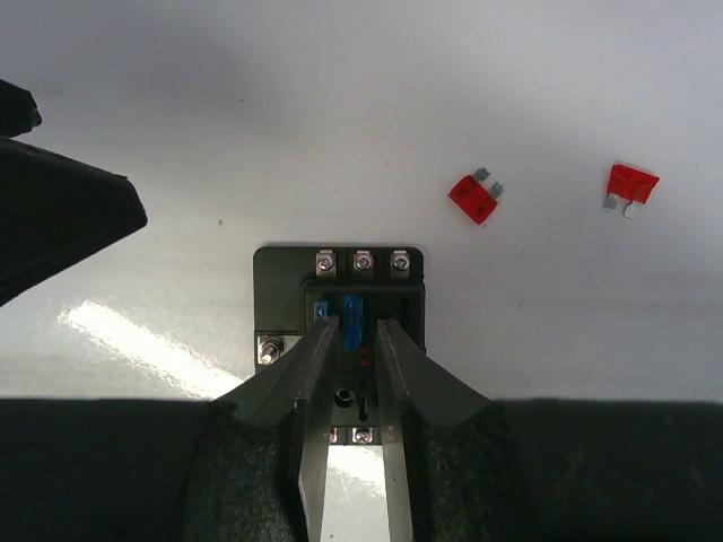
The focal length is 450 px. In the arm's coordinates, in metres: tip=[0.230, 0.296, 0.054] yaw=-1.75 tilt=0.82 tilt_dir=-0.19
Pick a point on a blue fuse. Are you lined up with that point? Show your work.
Blue fuse: pixel (353, 318)
Going straight down, the gripper lands at: (349, 318)
Offset right in the image ≈ 0.001 m
Offset up in the image ≈ 0.000 m
Image right, in the arm's axes = (cos(yaw), sin(yaw)) = (cos(-1.75), sin(-1.75)) = (-0.178, -0.984)
Image up, in the arm's axes = (-sin(yaw), cos(yaw)) = (0.984, -0.178)
Move = offset right · image right + offset up · image up = 0.001 · (-0.178, -0.984) + 0.000 · (0.984, -0.178) = (0.000, -0.001) m
Target = tip + move = (0.230, 0.296) + (0.000, -0.001) = (0.230, 0.295) m
Distance to move = √(0.000² + (-0.001)²) = 0.001 m
Lined up (within 0.02 m)? 0.001 < 0.02, so yes
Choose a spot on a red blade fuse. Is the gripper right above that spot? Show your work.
Red blade fuse: pixel (630, 185)
Going straight down, the gripper lands at: (349, 318)
Offset right in the image ≈ 0.118 m
Offset up in the image ≈ 0.053 m
Image right, in the arm's axes = (cos(yaw), sin(yaw)) = (cos(-1.75), sin(-1.75)) = (-0.178, -0.984)
Image up, in the arm's axes = (-sin(yaw), cos(yaw)) = (0.984, -0.178)
Move = offset right · image right + offset up · image up = 0.118 · (-0.178, -0.984) + 0.053 · (0.984, -0.178) = (0.031, -0.126) m
Target = tip + move = (0.230, 0.296) + (0.031, -0.126) = (0.261, 0.170) m
Distance to move = √(0.031² + (-0.126)²) = 0.130 m
Lined up (within 0.02 m)? 0.130 ≥ 0.02, so no
